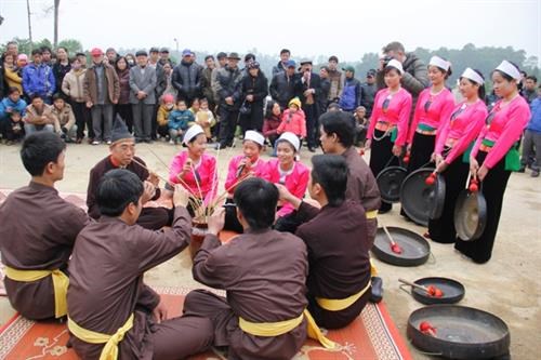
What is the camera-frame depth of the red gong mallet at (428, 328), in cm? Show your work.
Opposite edges: (418, 325), (436, 330)
True size across the view ≈ 12.0 cm
Apparent size = √((436 − 418)² + (330 − 325)²) = 19 px
Focal length ≈ 490 px
Distance = focal length × true size / apparent size = 490 × 12.0 / 19 = 309.5 cm
